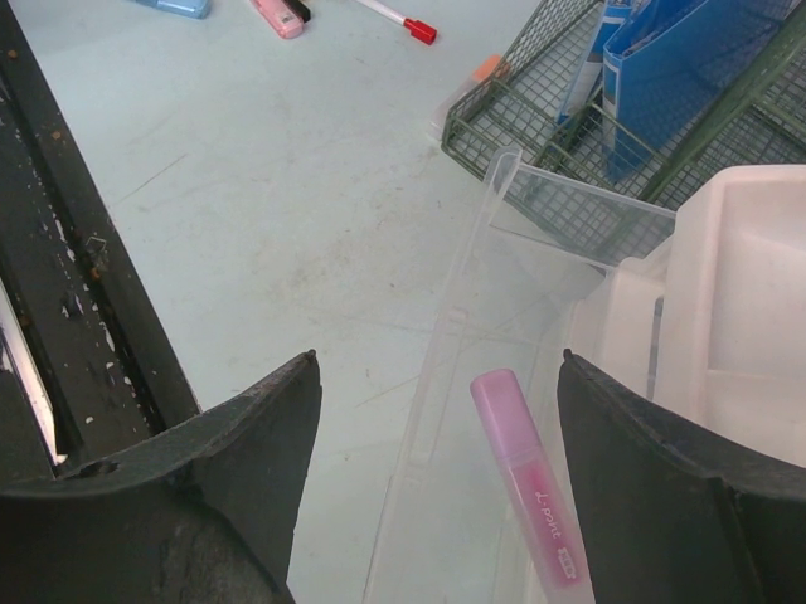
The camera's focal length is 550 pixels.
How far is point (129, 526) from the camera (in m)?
0.057
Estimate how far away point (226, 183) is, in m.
0.452
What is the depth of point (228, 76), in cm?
49.3
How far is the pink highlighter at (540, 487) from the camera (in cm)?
25.7
